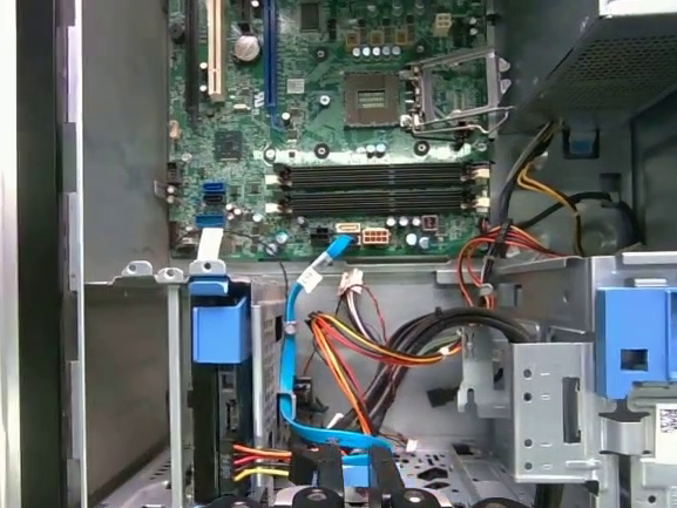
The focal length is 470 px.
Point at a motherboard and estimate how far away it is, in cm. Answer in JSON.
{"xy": [329, 117], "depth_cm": 35.5}
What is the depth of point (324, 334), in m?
0.31
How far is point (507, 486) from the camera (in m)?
0.30
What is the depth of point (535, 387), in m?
0.20
